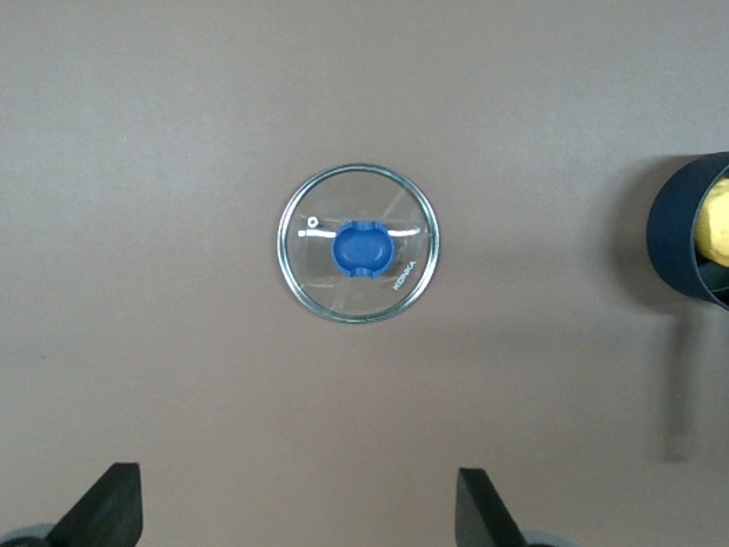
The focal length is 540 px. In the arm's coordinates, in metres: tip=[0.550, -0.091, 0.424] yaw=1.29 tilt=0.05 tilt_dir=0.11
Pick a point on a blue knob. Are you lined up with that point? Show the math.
Blue knob: at (363, 249)
Going straight down, the gripper lands at: (316, 300)
Error right in the image: about 0.049 m
Error up in the image: about 0.058 m
Image right, in the arm's axes = (cos(yaw), sin(yaw)) = (cos(1.29), sin(1.29)) = (0.277, 0.961)
Image up, in the arm's axes = (-sin(yaw), cos(yaw)) = (-0.961, 0.277)
Move = error right * image right + error up * image up = 0.049 * (0.277, 0.961) + 0.058 * (-0.961, 0.277) = (-0.042, 0.063) m
Goal = tip + move = (0.550, -0.091) + (-0.042, 0.063) = (0.508, -0.028) m
Length of the move = sqrt((-0.042)^2 + 0.063^2) = 0.076 m
Lined up (within 0.02 m)? 0.076 >= 0.02, so no
